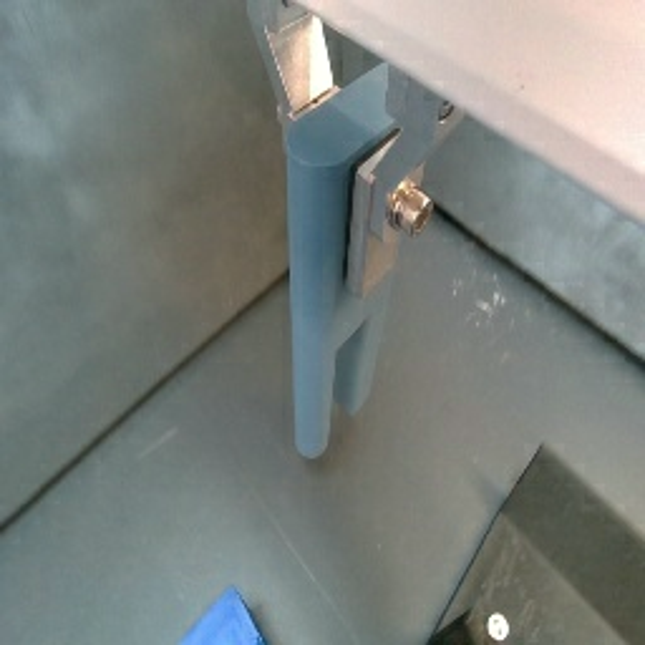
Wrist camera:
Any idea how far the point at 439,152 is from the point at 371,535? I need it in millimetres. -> It's about 265 mm.
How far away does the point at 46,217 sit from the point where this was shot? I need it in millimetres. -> The camera is 246 mm from the point at 46,217.
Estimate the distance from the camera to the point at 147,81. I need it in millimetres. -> The camera is 273 mm from the point at 147,81.
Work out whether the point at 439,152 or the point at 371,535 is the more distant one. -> I'd go with the point at 439,152.
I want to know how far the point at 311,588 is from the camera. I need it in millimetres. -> That's 229 mm.
